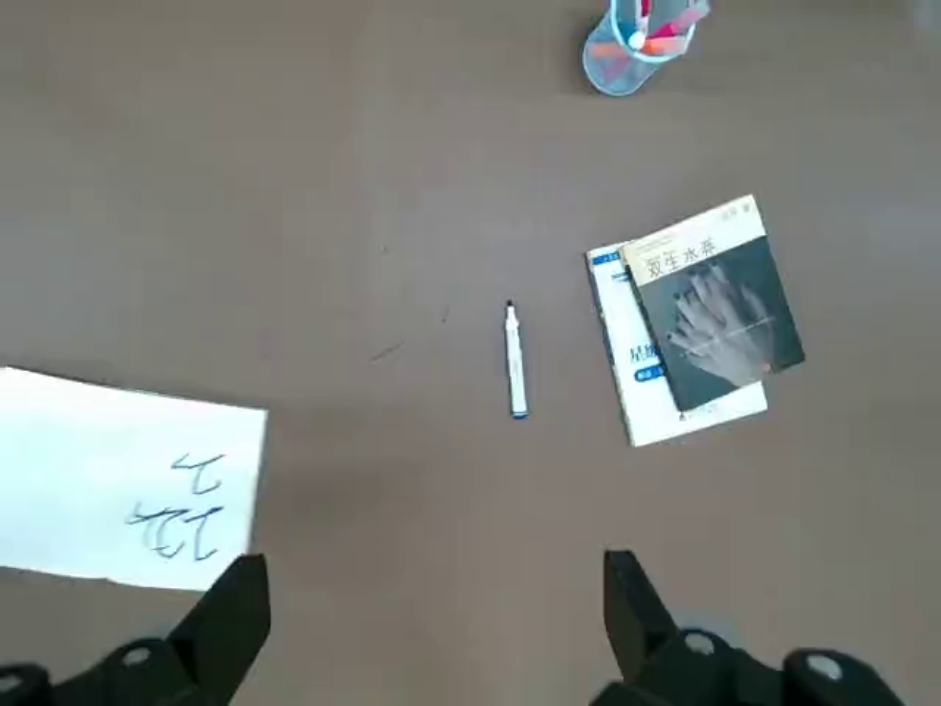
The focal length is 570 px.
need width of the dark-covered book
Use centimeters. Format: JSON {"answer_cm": 16.1}
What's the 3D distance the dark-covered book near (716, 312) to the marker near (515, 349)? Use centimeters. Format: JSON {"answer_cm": 23.8}
